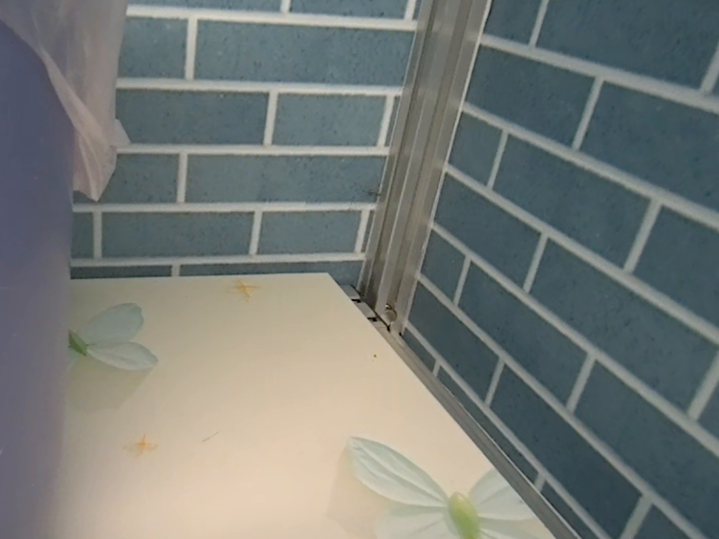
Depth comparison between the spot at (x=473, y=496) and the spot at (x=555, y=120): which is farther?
the spot at (x=555, y=120)
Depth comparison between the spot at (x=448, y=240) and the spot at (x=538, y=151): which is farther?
the spot at (x=448, y=240)
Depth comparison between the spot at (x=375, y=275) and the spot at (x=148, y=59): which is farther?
the spot at (x=375, y=275)
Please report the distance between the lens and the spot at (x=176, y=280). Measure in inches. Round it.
19 inches
